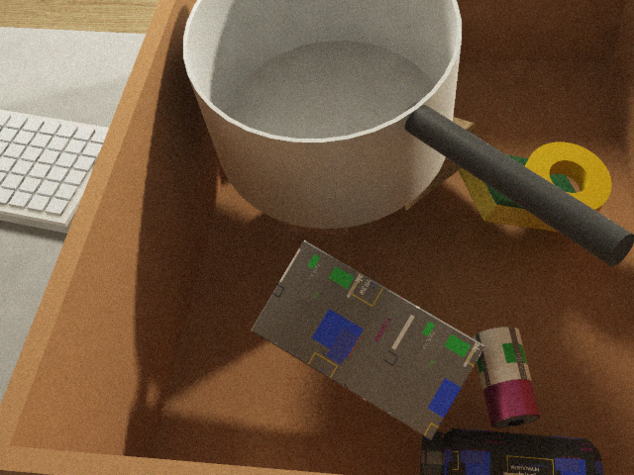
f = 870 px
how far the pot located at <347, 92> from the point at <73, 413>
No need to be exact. 14 in
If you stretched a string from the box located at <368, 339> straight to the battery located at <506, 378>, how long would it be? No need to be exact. 4 in
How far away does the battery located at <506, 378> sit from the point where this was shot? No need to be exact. 23 in
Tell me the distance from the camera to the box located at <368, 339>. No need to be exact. 22 in
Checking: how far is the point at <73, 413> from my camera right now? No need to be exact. 20 in
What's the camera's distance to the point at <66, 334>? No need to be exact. 19 in
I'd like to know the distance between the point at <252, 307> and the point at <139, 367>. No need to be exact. 6 in
